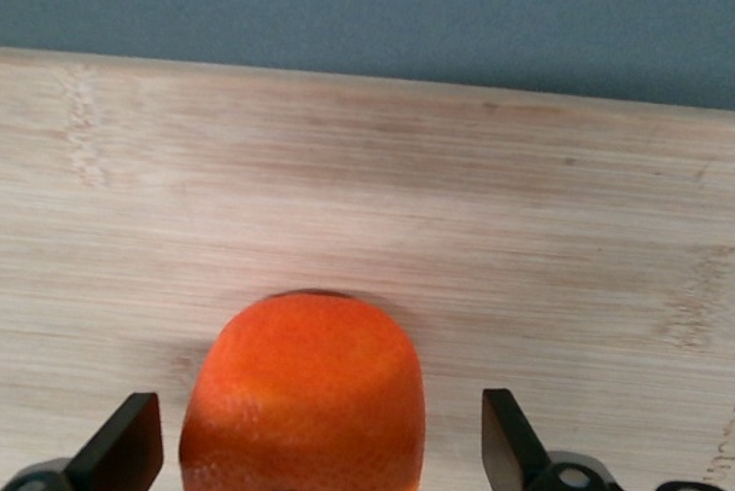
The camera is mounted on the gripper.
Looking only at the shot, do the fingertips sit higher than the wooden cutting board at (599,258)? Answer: No.
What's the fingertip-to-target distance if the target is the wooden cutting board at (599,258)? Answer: The separation between the fingertips and the wooden cutting board at (599,258) measures 0.095 m.
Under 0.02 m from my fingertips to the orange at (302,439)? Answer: no
